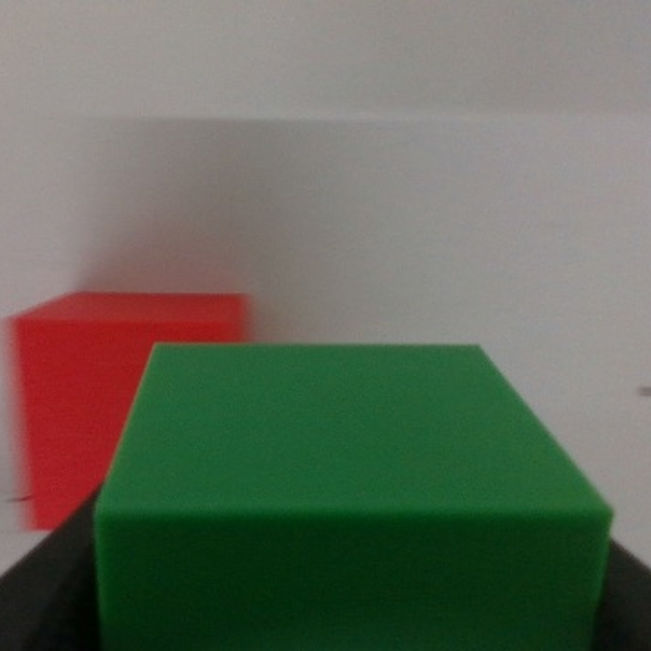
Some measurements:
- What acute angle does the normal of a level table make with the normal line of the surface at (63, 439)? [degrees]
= 7
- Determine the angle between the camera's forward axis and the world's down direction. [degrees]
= 7
